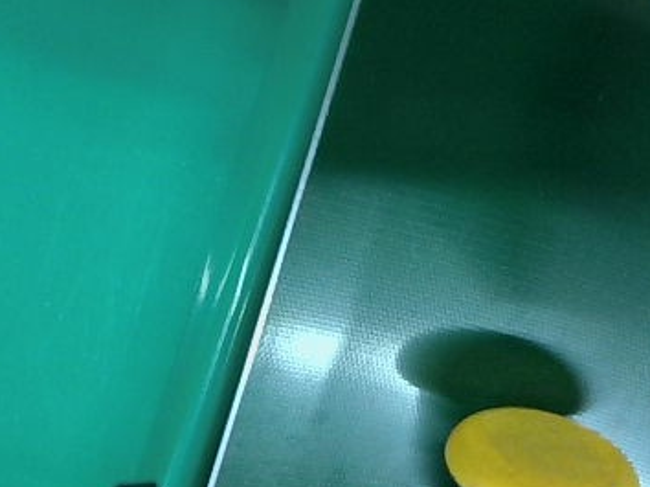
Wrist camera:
Q: How far off is point (x=90, y=328) from whoever took this picture? Roughly is fine.
A: About 25 centimeters
Q: Could you figure out which of point (x=379, y=81) and point (x=17, y=326) is farther away?
A: Point (x=17, y=326)
Q: what depth is point (x=491, y=22) at
Roughly is fine.
A: About 17 centimeters
Q: Give the depth of point (x=329, y=138) relative to the camera. Roughly is fine.
A: About 17 centimeters
Q: What distance is point (x=496, y=429) from the camera at? Roughly is fine.
A: About 18 centimeters
Q: Could you check if point (x=15, y=17) is closer to the camera than 47 centimeters?
A: Yep
